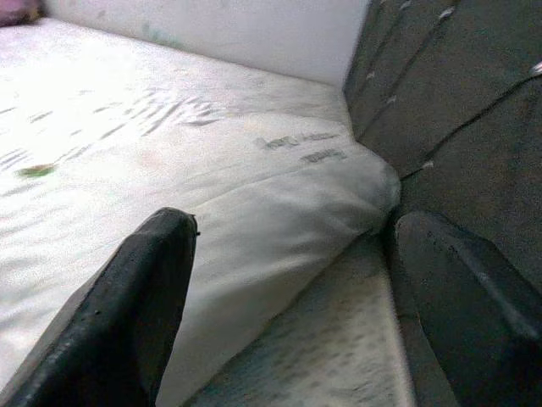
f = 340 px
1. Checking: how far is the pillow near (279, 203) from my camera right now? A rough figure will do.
Around 376 mm.
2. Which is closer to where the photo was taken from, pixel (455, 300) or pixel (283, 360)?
Closer: pixel (455, 300)
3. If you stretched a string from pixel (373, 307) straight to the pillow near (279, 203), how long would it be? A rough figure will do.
approx 210 mm
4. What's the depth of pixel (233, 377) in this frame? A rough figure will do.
Close to 350 mm.
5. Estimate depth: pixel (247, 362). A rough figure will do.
About 367 mm.
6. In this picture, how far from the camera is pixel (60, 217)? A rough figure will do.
Roughly 314 mm.
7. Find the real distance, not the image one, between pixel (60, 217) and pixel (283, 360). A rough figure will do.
Just about 267 mm.
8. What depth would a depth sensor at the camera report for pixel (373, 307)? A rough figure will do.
Depth: 466 mm.
